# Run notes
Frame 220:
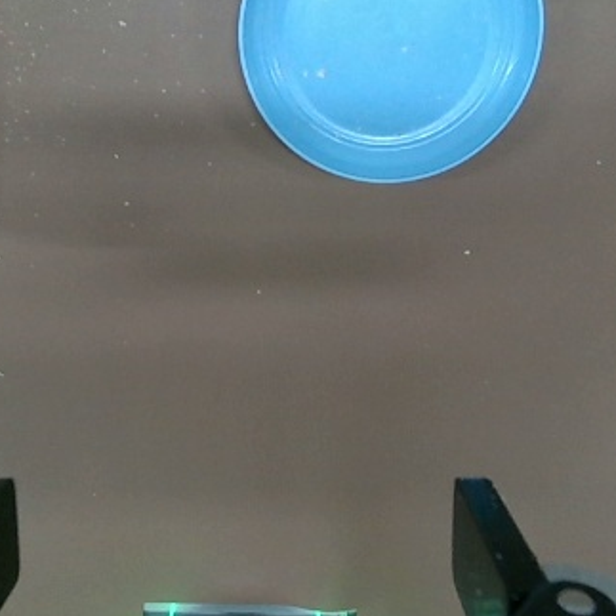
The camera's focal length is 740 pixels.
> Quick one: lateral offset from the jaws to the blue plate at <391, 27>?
right 82 millimeters
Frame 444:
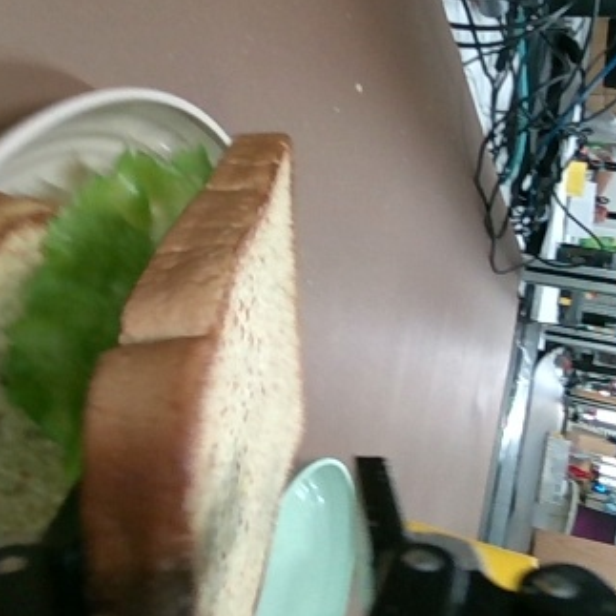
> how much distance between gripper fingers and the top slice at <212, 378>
approx. 59 millimeters
